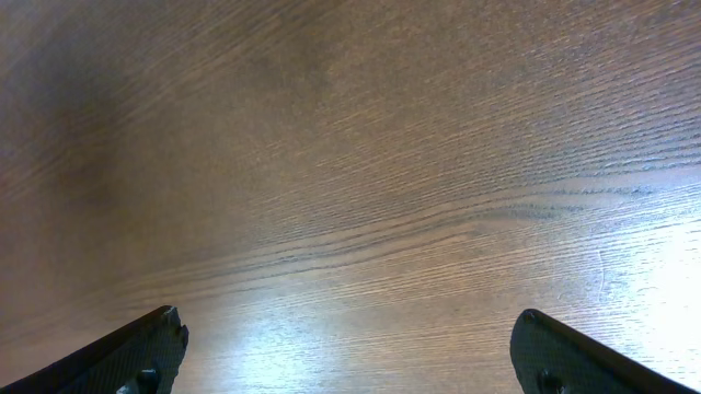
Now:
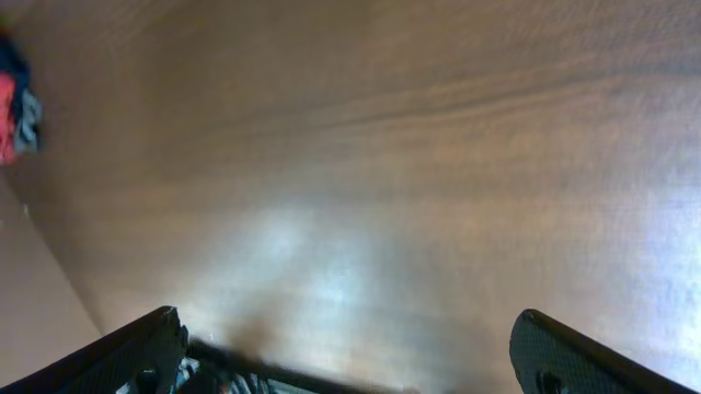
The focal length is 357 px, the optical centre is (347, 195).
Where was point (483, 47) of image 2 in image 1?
[361, 200]
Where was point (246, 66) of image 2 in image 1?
[149, 219]
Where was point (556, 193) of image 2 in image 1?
[452, 318]
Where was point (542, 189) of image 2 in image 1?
[440, 316]
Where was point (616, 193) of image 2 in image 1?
[500, 315]
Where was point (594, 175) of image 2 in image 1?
[478, 301]
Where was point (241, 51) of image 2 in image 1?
[142, 206]
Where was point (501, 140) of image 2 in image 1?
[394, 276]
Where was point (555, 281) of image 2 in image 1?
out of view
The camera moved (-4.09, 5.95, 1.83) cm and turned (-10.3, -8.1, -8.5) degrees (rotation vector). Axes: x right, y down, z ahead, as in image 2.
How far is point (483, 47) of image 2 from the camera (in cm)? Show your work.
Same point in image 1: (361, 200)
Lens distortion: small
Without the rotation = (361, 200) rotated by (10.3, 8.1, 8.5) degrees = (417, 141)
Disparity in y = 141 − 47 = 94 px
Pixels from centre = 141 − 195 = -54 px
Depth = (focal length × move down − pixels from centre × move ahead) ÷ disparity = (357 × 5.95 − (-54) × 1.83) ÷ 94 = (2124.15 − (-98.82)) ÷ 94 = 2222.97 ÷ 94 = 23.6 cm
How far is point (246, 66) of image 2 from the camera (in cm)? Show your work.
Same point in image 1: (149, 219)
Lens distortion: small
Without the rotation = (149, 219) rotated by (10.3, 8.1, 8.5) degrees = (212, 131)
Disparity in y = 131 − 66 = 65 px
Pixels from centre = 131 − 195 = -64 px
Depth = (focal length × move down − pixels from centre × move ahead) ÷ disparity = (357 × 5.95 − (-64) × 1.83) ÷ 65 = (2124.15 − (-117.12)) ÷ 65 = 2241.27 ÷ 65 = 34.5 cm
